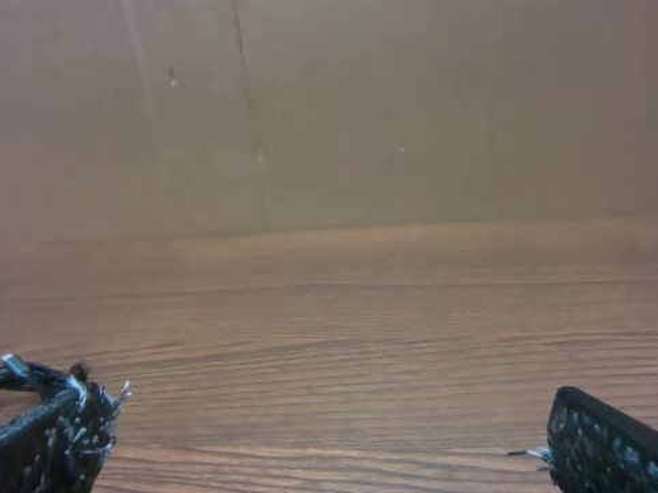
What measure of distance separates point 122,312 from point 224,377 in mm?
181

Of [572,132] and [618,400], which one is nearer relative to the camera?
[618,400]

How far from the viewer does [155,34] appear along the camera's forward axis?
55.2 cm

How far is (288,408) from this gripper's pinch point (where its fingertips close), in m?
0.26

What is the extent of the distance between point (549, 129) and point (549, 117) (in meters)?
0.01

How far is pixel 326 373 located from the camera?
0.37 meters

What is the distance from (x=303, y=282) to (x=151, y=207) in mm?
289

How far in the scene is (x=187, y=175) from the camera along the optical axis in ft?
2.05

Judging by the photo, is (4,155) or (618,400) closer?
(618,400)

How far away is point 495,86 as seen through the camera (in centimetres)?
53.3

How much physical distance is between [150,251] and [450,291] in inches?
16.51

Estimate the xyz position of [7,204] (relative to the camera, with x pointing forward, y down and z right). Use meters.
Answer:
(0.677, -0.064, -0.489)

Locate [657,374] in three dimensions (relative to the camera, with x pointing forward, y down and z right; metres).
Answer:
(0.330, 0.097, 0.248)

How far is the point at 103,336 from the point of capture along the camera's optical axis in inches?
17.90

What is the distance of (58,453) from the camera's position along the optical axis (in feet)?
0.25

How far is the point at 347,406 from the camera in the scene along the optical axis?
33.7cm

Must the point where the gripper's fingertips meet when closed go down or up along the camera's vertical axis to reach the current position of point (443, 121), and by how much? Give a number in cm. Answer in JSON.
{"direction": "up", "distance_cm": 19.2}

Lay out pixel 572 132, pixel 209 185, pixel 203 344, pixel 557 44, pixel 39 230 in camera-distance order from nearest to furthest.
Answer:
pixel 203 344
pixel 557 44
pixel 572 132
pixel 209 185
pixel 39 230

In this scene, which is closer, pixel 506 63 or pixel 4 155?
pixel 506 63

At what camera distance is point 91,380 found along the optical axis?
0.40 m

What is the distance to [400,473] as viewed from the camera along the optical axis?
0.925ft

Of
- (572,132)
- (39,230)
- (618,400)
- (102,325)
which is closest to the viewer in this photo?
(618,400)

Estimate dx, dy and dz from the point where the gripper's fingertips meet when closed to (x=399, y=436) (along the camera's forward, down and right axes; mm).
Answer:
(212, 97, 48)

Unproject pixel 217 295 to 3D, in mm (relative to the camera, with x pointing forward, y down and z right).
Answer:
(506, 55, -126)

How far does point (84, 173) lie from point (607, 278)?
26.80 inches

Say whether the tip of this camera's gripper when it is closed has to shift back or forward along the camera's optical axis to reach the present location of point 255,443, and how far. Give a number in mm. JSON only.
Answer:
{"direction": "forward", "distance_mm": 220}

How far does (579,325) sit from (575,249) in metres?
0.15
